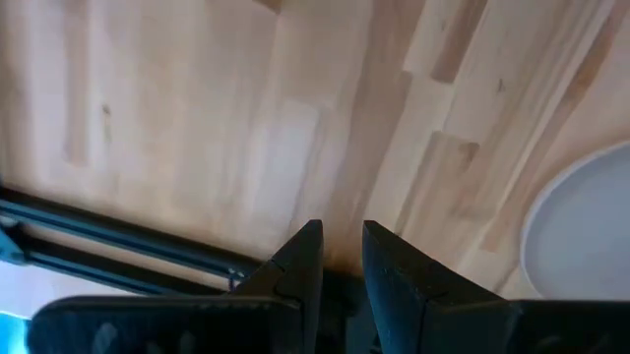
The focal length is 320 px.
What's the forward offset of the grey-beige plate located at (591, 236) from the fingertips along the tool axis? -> Approximately 0.171 meters
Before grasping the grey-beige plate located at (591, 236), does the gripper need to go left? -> No
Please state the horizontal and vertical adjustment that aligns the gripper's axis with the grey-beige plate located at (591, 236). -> Right by 0.253 meters and down by 0.100 meters
